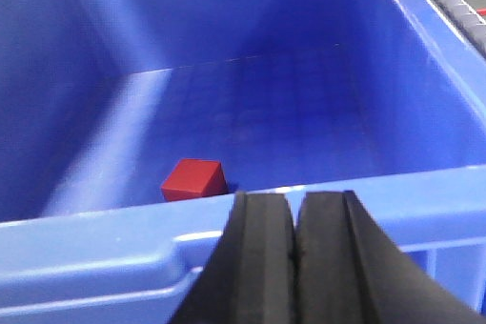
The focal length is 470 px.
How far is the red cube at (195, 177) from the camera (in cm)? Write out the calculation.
True size ≈ 4.4 cm
Opposite edges: (165, 181), (223, 175)
Size in pixels = √((223 - 165)² + (181 - 175)²) = 58 px
Distance from the camera = focal length × true size / size in pixels = 470 × 4.4 / 58 = 35.7 cm
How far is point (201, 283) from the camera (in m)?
0.080
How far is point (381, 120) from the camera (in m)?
0.377
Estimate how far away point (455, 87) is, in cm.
19.7
